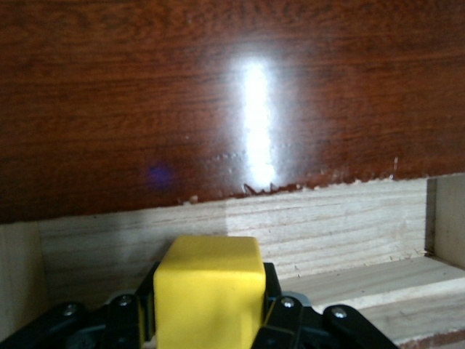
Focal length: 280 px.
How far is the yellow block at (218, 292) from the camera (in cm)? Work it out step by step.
Actual size ~ 4.8 cm
Endpoints: (155, 292), (264, 292)
Size in the image = 264 - 155 = 109 px
Distance from the camera = focal length * actual size / size in the image = 280 * 4.8 / 109 = 12.3 cm
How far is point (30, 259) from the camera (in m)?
0.167
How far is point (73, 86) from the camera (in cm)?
9.9
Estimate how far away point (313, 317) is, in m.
0.111
